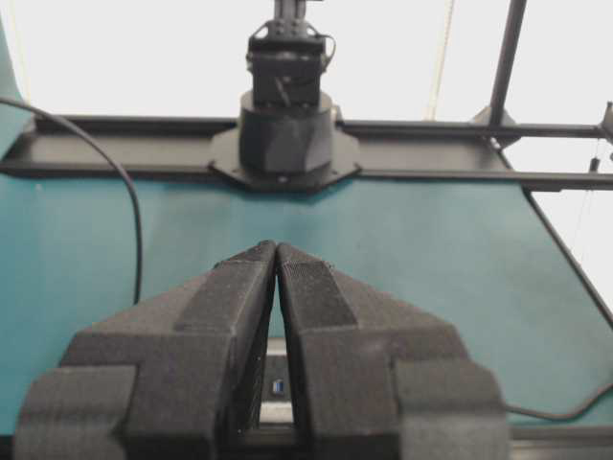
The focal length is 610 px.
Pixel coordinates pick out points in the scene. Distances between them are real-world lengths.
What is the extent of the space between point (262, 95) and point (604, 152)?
0.531m

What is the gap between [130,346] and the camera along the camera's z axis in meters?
0.064

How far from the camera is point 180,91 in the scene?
3.371 feet

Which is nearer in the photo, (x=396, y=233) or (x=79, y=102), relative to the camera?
(x=396, y=233)

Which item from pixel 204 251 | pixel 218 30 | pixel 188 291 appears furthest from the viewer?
pixel 218 30

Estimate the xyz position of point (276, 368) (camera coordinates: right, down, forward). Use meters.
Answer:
(-0.014, 0.100, 0.431)

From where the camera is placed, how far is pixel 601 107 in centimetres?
96.4

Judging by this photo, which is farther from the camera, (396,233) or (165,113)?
(165,113)

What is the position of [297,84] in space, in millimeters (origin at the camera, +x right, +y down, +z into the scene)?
(2, -151, 650)

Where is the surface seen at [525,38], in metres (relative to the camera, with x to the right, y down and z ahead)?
(0.371, -0.303, 0.981)

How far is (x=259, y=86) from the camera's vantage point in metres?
0.654

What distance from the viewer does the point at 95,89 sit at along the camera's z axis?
1.019 meters

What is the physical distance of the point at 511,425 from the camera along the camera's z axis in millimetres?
440

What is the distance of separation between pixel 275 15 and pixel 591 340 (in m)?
0.437

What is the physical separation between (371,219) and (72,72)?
61.8 centimetres

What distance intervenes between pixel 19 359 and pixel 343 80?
0.729 meters

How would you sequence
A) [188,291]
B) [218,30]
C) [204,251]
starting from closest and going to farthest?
[188,291] < [204,251] < [218,30]

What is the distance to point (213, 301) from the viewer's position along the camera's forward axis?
3.12 inches

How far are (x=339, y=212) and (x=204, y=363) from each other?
0.610 meters

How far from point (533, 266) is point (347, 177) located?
238mm

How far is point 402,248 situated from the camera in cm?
61.6

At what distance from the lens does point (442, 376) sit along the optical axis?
6.1 centimetres

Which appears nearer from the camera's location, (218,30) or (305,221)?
(305,221)
